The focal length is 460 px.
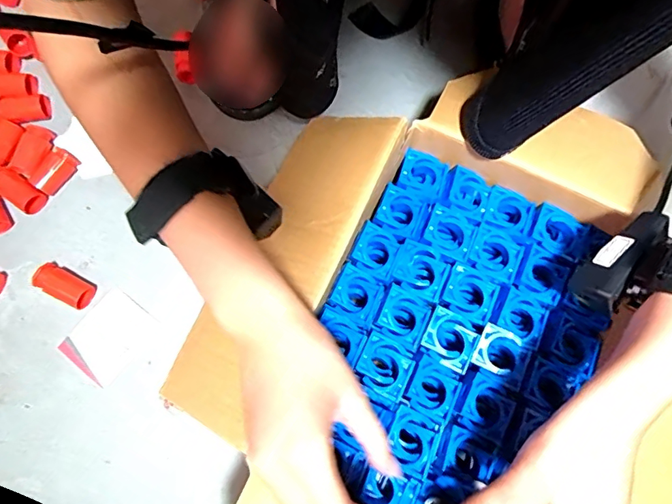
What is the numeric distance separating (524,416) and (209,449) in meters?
0.251

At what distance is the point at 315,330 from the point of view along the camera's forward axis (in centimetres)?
26.6

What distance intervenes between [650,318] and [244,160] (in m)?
0.361

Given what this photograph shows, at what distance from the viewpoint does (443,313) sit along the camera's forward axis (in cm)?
35.9

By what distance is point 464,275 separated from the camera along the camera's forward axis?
0.366 meters

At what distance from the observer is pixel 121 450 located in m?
0.379

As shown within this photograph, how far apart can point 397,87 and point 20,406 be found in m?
0.458

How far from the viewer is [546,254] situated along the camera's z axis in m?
0.376

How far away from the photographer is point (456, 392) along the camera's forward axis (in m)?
0.344

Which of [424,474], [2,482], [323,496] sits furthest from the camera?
[2,482]

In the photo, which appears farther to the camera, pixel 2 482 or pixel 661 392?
pixel 2 482

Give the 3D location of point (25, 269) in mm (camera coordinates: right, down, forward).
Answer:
(-280, 15, 410)

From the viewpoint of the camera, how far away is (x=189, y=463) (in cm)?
38.2

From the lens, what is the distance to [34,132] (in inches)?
16.81

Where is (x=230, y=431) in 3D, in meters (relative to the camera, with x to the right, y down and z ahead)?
(-0.069, 0.117, 0.300)

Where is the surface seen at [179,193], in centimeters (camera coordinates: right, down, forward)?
(-9.2, -3.4, 27.0)

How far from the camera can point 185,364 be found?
351mm

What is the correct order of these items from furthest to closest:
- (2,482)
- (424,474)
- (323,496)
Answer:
(2,482), (424,474), (323,496)

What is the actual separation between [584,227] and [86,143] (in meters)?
0.452

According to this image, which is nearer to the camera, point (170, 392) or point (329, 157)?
point (170, 392)

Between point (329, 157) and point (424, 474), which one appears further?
point (329, 157)

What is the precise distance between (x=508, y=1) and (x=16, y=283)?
0.519 metres

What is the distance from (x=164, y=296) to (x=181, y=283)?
19 millimetres
